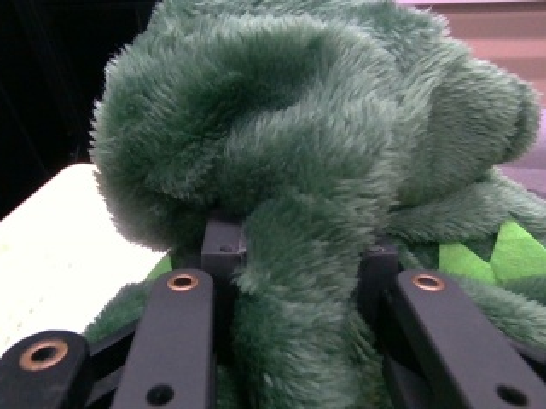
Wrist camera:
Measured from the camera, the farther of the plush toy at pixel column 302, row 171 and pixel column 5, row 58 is pixel column 5, row 58.
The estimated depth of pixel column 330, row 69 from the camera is 76 mm.
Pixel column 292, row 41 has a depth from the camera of 76 mm.
